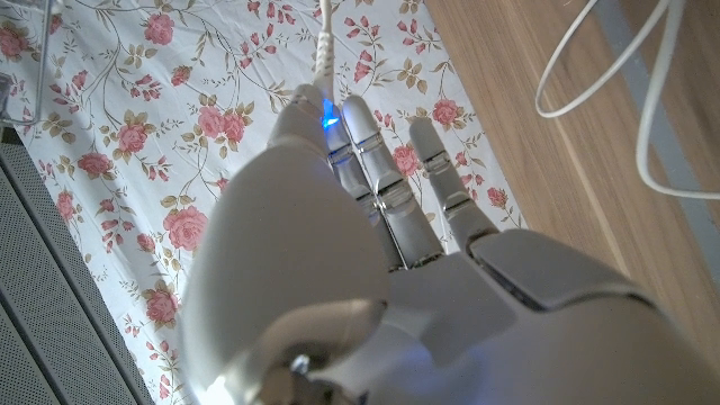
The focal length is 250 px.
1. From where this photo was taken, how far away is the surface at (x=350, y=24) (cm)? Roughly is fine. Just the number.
49
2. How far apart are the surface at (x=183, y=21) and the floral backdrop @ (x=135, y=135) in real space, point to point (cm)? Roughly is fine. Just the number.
24
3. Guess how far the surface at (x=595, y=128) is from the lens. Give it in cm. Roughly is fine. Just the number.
28
